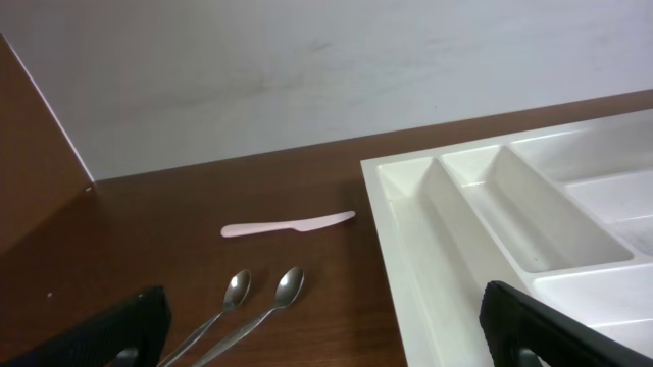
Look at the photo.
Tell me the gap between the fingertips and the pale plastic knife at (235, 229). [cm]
36.0 cm
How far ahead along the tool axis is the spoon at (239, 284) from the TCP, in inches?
7.2 in
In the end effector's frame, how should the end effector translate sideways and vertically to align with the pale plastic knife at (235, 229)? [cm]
left 12.1 cm, then down 17.2 cm
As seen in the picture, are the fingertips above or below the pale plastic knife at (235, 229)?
below
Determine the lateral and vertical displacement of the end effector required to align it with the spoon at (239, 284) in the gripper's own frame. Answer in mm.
left 89 mm, then down 166 mm
